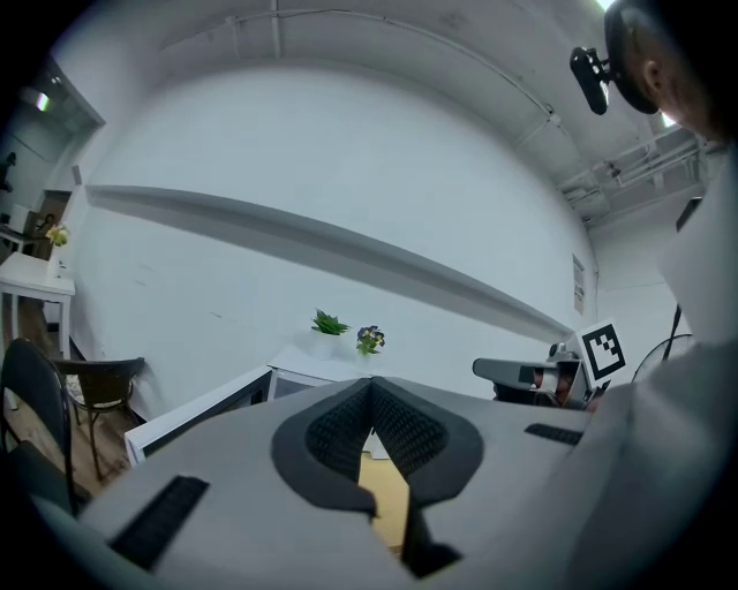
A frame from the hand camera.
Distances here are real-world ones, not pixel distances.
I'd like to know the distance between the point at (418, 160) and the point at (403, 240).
19.3 inches
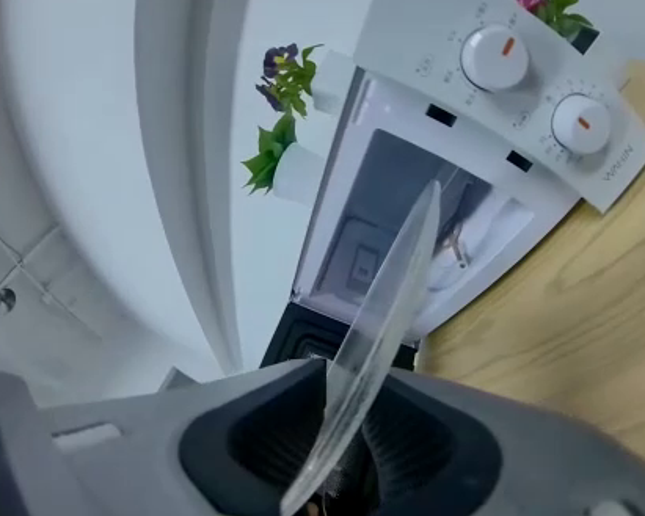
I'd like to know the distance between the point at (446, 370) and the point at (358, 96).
14.3 inches
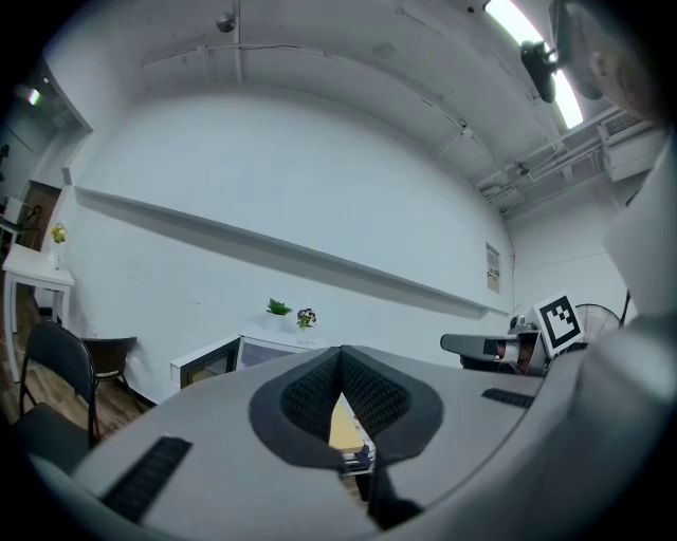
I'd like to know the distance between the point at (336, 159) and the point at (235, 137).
30.7 inches
